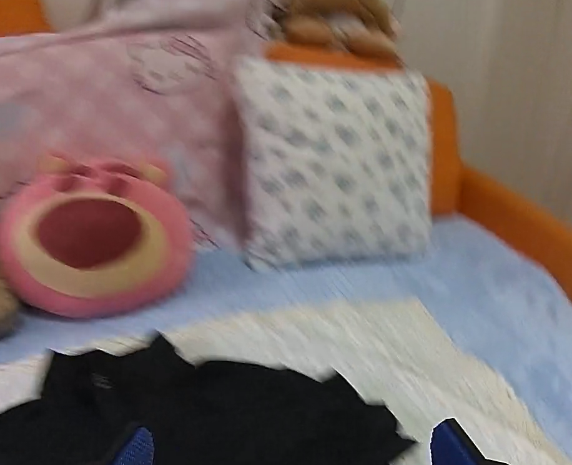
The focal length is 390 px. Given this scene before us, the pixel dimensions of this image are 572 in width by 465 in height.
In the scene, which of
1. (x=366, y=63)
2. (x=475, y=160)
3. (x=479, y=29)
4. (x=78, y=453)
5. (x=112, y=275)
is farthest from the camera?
(x=475, y=160)

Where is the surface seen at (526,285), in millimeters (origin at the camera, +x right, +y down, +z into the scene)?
(518, 87, 708)

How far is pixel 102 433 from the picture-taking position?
33.3 cm

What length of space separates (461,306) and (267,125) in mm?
475

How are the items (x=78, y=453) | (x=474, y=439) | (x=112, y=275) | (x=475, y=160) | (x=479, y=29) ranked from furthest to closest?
(x=475, y=160)
(x=479, y=29)
(x=112, y=275)
(x=474, y=439)
(x=78, y=453)

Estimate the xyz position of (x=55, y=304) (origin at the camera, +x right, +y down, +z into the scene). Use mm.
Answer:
(-352, 92, 503)

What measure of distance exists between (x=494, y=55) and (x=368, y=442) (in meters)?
1.660

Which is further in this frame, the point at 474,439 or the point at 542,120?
the point at 542,120

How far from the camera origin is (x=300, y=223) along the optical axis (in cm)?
68.0

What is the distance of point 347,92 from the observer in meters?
0.673

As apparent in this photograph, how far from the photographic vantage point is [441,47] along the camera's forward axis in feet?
3.917

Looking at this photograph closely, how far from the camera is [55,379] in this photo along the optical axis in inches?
14.91

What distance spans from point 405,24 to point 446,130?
442 mm

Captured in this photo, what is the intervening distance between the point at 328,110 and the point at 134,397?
0.545 m

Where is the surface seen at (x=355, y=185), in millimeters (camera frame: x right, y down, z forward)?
(122, -86, 684)

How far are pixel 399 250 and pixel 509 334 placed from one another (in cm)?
28.7

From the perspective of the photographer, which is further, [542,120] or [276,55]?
[542,120]

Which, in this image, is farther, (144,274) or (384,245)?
(384,245)

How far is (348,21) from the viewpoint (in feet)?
2.940

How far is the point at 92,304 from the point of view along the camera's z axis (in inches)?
20.34

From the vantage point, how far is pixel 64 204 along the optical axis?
506 mm

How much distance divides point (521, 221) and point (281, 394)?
2.509ft

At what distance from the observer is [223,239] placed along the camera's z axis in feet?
2.573
